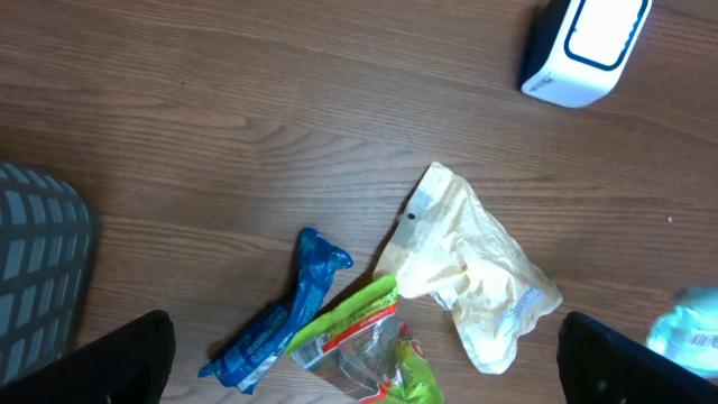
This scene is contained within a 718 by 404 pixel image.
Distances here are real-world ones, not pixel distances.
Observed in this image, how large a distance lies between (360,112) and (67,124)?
0.30m

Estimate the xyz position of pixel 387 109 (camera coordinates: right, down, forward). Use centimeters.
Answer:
(3.0, -10.7, 41.7)

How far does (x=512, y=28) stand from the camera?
0.45m

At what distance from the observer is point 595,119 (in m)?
0.46

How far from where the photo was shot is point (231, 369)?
1.132 feet

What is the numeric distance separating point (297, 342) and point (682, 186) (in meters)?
0.54

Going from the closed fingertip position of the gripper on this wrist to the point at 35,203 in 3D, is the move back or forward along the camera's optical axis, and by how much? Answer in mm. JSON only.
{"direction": "forward", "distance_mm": 147}

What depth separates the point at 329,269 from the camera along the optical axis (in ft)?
1.20

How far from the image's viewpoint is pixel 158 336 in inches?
3.52

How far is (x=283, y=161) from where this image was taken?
0.39m

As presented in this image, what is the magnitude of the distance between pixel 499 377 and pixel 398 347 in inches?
6.13

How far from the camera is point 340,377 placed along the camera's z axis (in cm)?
35.9

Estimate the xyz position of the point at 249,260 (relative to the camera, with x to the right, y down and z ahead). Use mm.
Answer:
(-118, 61, 385)

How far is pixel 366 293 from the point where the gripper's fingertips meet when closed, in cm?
27.5

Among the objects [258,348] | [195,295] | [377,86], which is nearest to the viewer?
[258,348]

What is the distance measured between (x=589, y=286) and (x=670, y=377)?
468 mm

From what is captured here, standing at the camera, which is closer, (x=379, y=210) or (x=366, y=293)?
(x=366, y=293)

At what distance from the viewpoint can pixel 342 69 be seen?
0.41m

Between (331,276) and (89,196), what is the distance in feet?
0.83

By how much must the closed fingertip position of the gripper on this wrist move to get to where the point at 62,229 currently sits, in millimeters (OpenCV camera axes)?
(-224, -14, 175)

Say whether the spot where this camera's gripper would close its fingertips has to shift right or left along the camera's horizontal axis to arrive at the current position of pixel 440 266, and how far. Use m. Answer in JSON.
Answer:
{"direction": "right", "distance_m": 0.083}

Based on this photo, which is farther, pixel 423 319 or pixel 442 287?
pixel 423 319

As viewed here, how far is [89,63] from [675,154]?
71.2 centimetres

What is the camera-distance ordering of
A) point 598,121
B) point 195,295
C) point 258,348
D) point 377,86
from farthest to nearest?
point 598,121 → point 377,86 → point 195,295 → point 258,348

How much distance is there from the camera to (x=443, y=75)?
1.410ft

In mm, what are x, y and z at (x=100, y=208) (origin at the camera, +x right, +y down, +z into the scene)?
(-261, 5, 361)

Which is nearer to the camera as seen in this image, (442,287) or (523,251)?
(442,287)
